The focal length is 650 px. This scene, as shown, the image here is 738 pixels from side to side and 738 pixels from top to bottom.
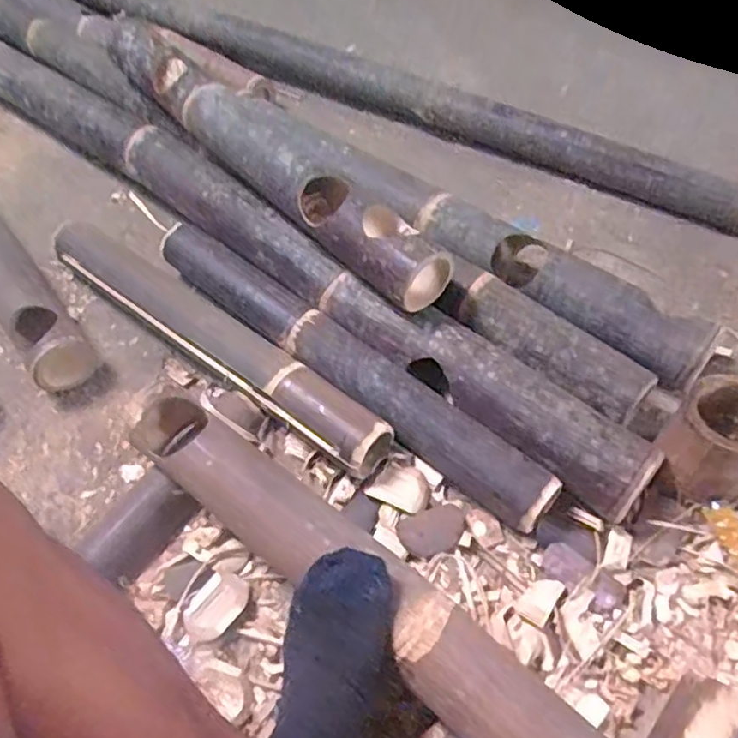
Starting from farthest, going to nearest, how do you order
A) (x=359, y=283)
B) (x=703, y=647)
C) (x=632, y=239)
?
(x=632, y=239)
(x=359, y=283)
(x=703, y=647)

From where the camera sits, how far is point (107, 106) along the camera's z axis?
994 millimetres

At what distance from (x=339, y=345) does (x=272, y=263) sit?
16.5 cm

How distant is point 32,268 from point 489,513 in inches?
28.94

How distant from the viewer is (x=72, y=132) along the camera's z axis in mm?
1030

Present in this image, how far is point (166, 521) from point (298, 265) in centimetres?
33.4

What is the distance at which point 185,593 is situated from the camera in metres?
0.633

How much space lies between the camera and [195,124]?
0.861 metres

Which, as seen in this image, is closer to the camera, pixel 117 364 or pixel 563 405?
pixel 563 405

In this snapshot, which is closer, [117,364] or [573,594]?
[573,594]

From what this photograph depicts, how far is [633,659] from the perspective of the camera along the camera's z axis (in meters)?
0.582

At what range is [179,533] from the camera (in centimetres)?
67.8

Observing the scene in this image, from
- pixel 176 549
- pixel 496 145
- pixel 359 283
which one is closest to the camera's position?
pixel 176 549

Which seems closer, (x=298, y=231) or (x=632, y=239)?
(x=298, y=231)

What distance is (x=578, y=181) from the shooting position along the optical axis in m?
0.952

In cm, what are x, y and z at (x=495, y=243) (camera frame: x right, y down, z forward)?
(15.6, -15.5, 80.4)

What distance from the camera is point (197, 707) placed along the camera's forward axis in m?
0.405

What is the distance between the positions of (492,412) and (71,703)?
0.439 meters

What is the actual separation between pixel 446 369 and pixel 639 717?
36.0 centimetres

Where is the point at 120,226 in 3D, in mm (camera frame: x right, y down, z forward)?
(-363, -208, 955)

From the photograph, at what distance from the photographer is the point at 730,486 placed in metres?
0.608

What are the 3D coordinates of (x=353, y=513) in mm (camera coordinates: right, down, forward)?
(-16, 151, 680)

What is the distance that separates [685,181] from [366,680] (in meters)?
0.725
